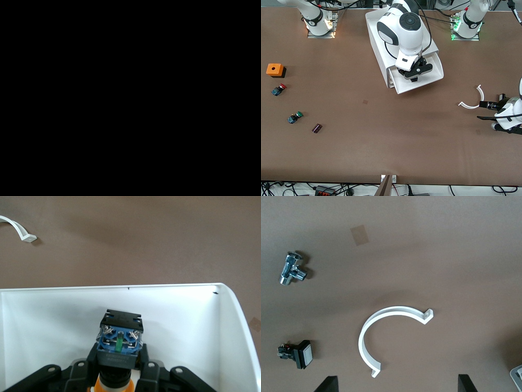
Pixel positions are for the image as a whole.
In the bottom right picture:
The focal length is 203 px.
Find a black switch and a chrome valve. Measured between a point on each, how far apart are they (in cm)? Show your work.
Black switch: pixel (298, 354), depth ≈ 39.5 cm
Chrome valve: pixel (292, 268), depth ≈ 34.0 cm
Offset across the image ≈ 16.1 cm
Depth offset = 39.5 - 34.0 = 5.5 cm
Distance = √(offset across the image² + depth offset²) = √(16.1² + 5.5²) = 17.0 cm
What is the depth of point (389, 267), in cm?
36.8
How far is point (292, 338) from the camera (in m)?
0.413
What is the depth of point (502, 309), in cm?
42.3
